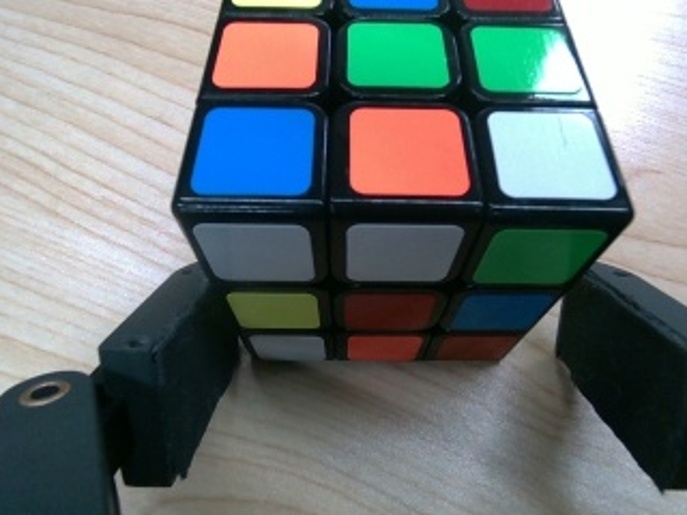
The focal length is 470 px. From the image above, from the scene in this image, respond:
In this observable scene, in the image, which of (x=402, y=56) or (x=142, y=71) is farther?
(x=142, y=71)

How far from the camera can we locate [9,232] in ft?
0.40

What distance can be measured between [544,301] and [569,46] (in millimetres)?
35

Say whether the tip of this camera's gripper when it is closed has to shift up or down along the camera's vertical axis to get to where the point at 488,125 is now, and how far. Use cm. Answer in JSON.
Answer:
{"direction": "up", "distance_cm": 2.4}

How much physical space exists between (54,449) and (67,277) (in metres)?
0.08

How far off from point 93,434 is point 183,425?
18mm

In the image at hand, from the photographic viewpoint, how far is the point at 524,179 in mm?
51

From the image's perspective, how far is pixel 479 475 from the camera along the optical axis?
9.2 cm

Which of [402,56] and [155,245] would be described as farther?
[155,245]

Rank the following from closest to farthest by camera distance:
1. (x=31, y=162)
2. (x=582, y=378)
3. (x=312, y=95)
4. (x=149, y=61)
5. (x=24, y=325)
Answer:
(x=312, y=95)
(x=582, y=378)
(x=24, y=325)
(x=31, y=162)
(x=149, y=61)

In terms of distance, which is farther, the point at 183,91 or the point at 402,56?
the point at 183,91

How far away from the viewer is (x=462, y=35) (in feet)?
0.20

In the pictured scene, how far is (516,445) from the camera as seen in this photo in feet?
0.31

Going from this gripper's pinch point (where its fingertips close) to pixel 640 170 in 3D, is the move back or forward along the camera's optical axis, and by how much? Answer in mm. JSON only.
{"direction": "forward", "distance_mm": 19}

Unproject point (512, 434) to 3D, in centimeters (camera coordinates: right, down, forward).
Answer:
(3.5, 3.7, 9.6)

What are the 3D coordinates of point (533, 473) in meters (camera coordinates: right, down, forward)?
(0.038, 0.043, 0.092)

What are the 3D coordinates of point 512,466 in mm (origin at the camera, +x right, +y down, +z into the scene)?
(34, 42, 93)

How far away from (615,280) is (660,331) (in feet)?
0.06

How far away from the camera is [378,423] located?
0.10 metres

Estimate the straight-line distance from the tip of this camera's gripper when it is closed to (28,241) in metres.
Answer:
0.09

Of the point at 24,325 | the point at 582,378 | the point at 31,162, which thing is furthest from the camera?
the point at 31,162

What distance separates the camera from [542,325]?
0.353ft

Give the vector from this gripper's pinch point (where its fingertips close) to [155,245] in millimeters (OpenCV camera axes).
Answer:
(-60, -12, 8)

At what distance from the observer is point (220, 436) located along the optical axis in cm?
9.7

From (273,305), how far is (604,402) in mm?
58

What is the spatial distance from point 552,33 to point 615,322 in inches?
1.79

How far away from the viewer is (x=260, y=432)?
97mm
